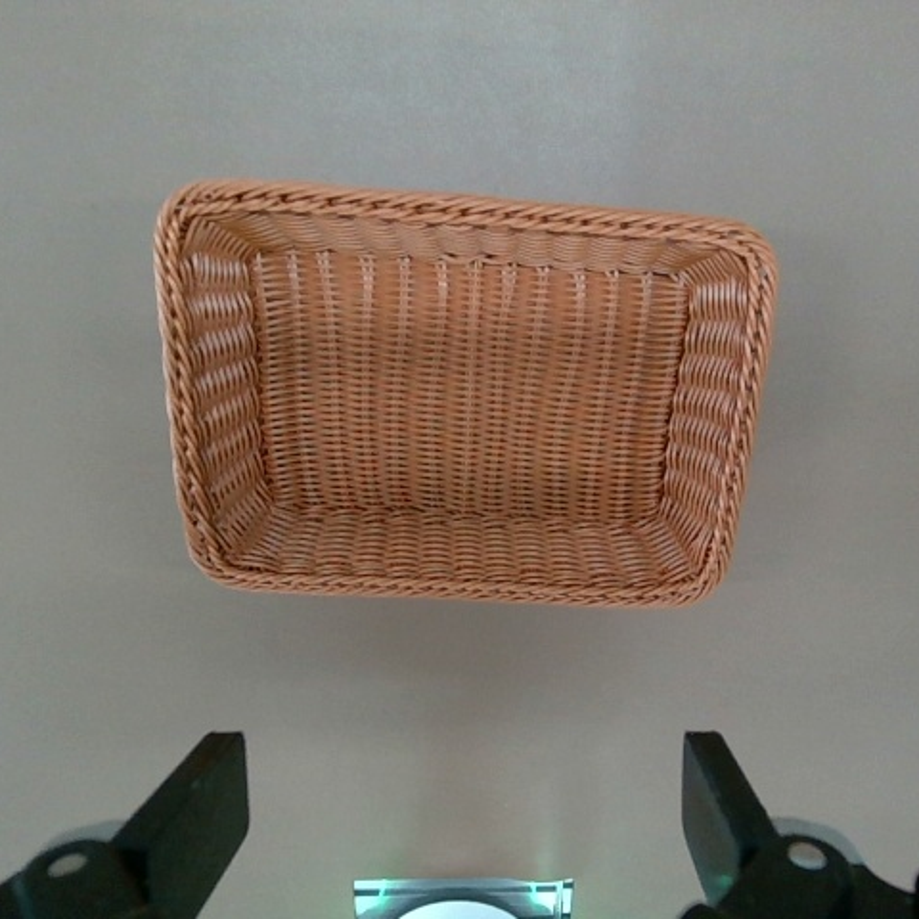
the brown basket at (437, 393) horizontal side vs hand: left
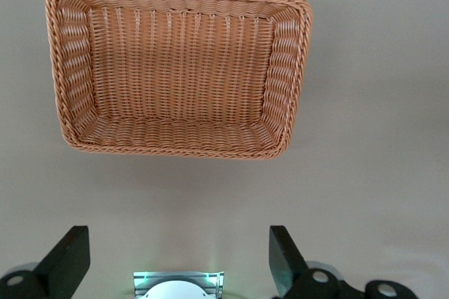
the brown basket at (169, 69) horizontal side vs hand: left
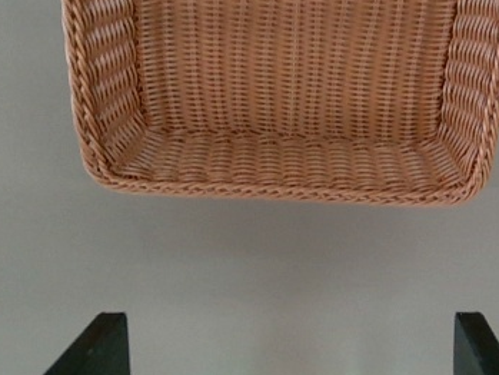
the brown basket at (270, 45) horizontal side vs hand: left
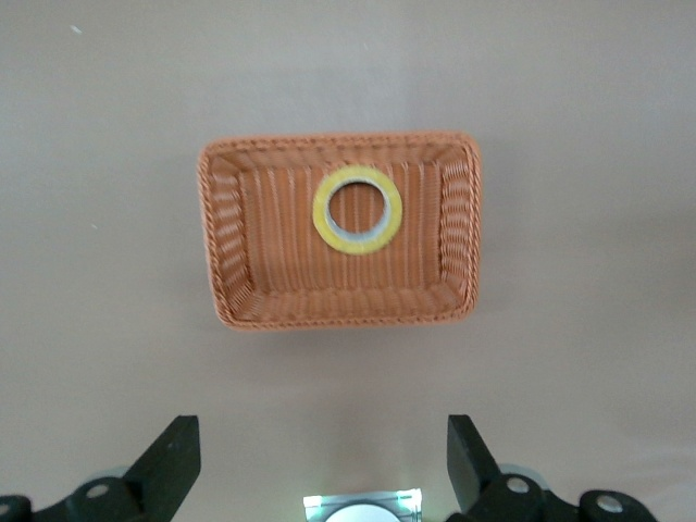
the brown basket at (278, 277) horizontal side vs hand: left
